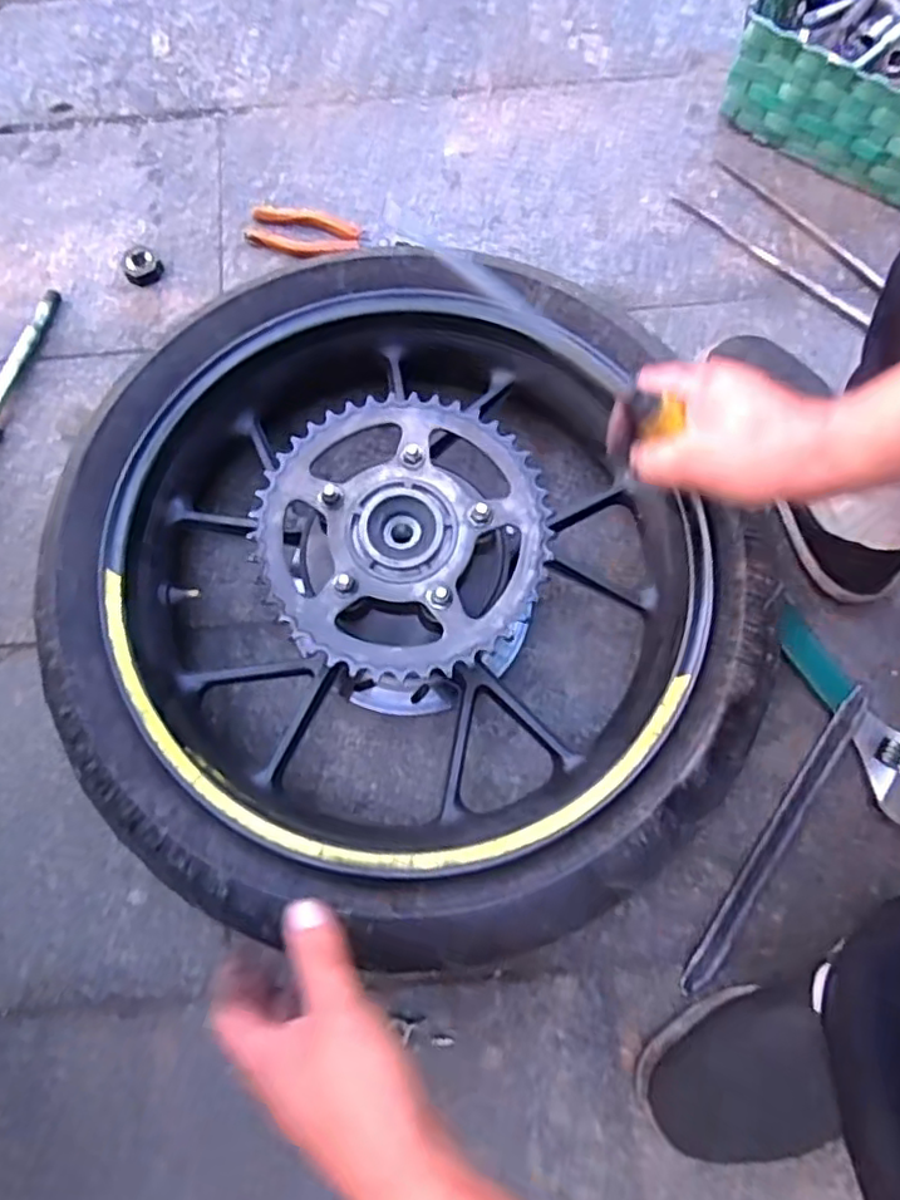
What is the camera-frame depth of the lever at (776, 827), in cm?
59.0
